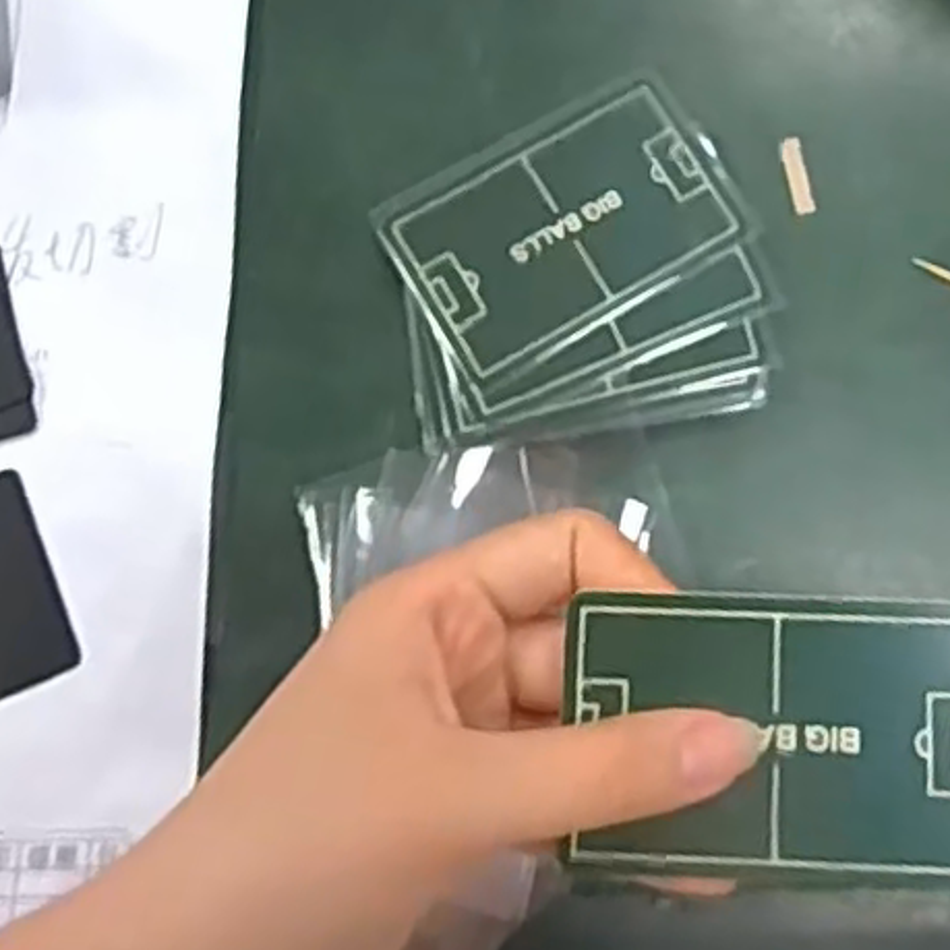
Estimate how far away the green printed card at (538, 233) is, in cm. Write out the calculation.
Opposite edges: (422, 311), (707, 149)
True size ≈ 8.7 cm
Size in the image = sqrt((707 - 422)^2 + (311 - 149)^2) = 328 px
Focal length ≈ 1240 px
Depth = focal length * true size / size in the image = 1240 * 8.7 / 328 = 32.9 cm
